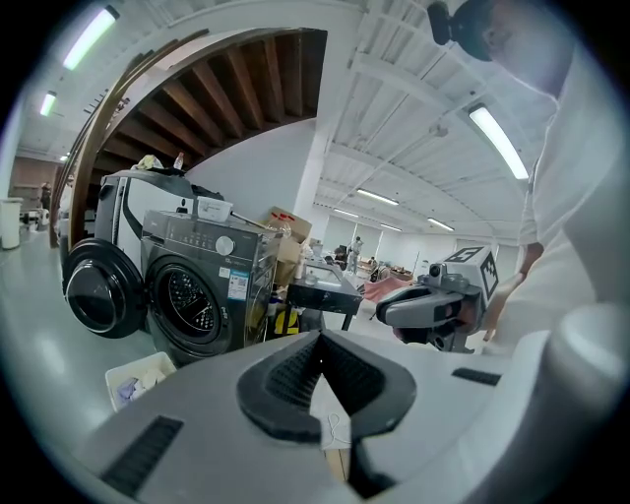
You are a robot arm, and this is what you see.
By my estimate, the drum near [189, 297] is 2.5ft from the camera.
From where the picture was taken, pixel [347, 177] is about 11.9ft away.
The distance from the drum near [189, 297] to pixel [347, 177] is 13.2ft.
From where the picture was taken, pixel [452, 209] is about 10.2ft away.
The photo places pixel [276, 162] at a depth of 5.8ft.
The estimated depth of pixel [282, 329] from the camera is 3.7ft.
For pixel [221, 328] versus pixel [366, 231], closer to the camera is pixel [221, 328].
